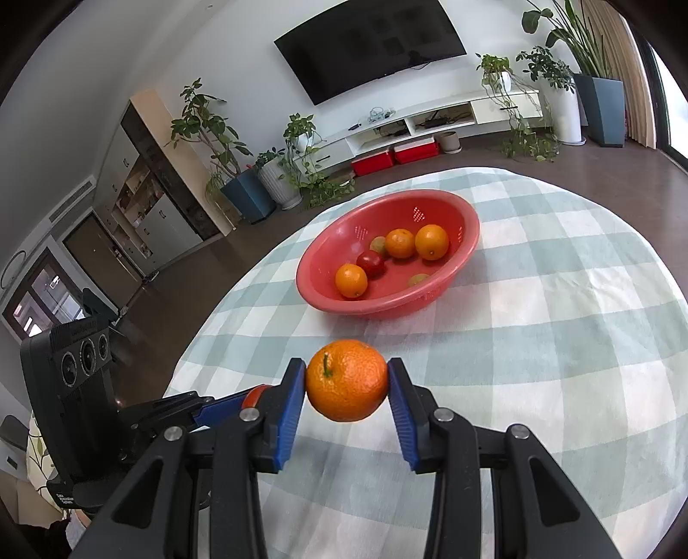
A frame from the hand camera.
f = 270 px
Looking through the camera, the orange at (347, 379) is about 0.11m away.
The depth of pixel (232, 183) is 2.23m.
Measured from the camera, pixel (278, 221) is 2.27m away.
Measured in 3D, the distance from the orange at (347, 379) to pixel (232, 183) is 2.65m.
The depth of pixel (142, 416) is 0.14m.
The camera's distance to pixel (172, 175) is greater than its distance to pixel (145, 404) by 2.32m.
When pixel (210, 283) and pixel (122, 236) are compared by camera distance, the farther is pixel (122, 236).
